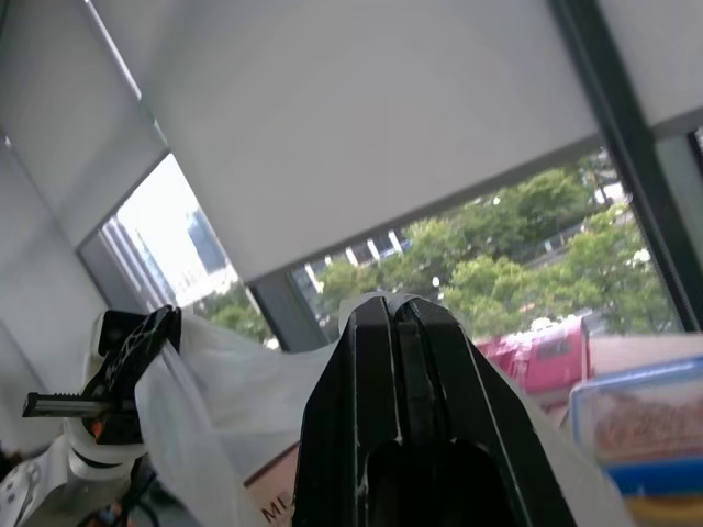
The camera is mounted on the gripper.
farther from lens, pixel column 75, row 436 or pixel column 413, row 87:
pixel column 413, row 87
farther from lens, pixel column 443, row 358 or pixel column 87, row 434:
pixel column 87, row 434
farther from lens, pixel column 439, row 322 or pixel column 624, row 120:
pixel column 624, row 120
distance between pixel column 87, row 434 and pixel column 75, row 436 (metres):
0.007
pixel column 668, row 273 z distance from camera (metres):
0.765
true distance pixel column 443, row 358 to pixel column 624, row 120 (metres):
0.789
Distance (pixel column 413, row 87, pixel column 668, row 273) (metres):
0.574
